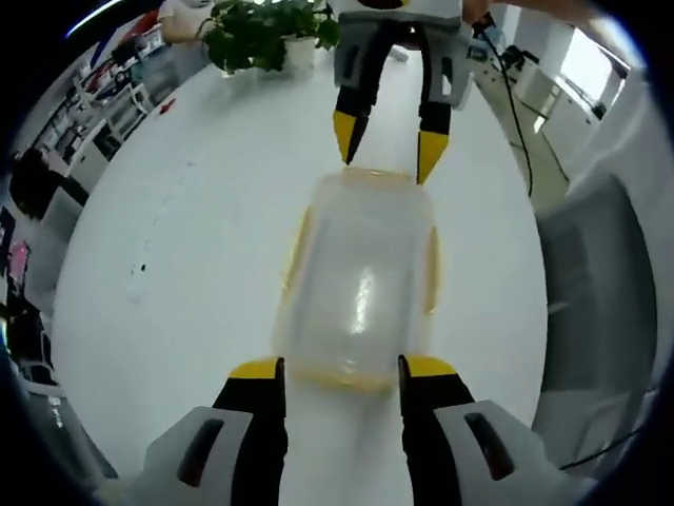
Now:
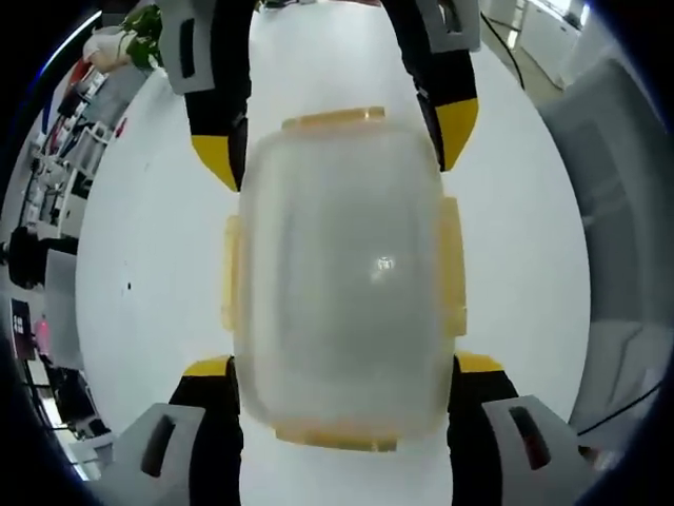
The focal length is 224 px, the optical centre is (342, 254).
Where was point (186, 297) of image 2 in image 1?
[209, 302]
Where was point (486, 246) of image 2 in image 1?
[463, 321]
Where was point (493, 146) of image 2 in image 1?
[488, 245]
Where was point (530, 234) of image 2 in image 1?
[499, 318]
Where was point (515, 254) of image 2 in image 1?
[484, 331]
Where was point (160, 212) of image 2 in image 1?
[198, 215]
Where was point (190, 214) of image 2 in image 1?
[230, 231]
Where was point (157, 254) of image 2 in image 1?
[185, 252]
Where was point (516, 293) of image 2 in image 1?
[479, 359]
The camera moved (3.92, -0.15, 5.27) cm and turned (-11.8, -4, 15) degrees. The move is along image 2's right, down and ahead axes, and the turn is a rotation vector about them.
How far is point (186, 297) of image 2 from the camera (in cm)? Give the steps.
Match in image 1: (209, 302)
Lens distortion: too large to triangulate
Depth ~ 19.1 cm
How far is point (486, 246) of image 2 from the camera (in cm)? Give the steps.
Match in image 1: (463, 321)
Lens distortion: too large to triangulate
Depth ~ 15.2 cm
